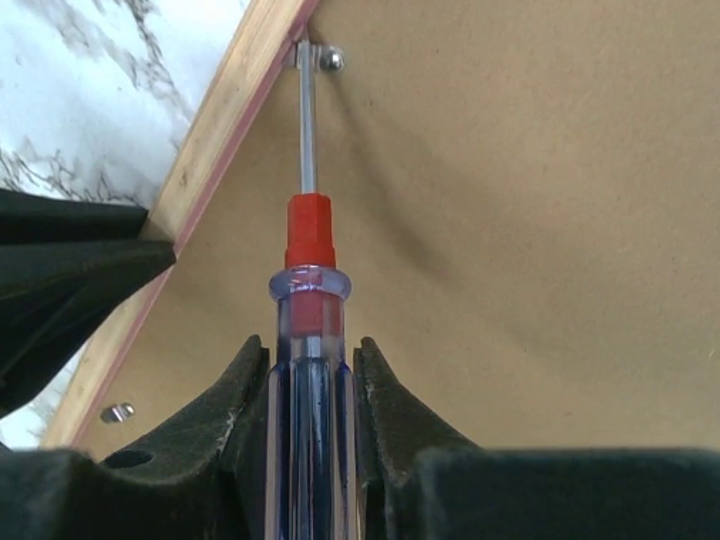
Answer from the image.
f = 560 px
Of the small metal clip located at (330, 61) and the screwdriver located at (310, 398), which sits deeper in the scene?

The small metal clip.

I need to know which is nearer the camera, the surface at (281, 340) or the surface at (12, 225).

The surface at (281, 340).

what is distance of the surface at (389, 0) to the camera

16.4 cm.

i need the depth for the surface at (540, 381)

19.2 cm.

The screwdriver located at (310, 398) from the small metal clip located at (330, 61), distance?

11.0 cm.

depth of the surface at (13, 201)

17.1 cm.

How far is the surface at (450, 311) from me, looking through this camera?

19.4 cm.

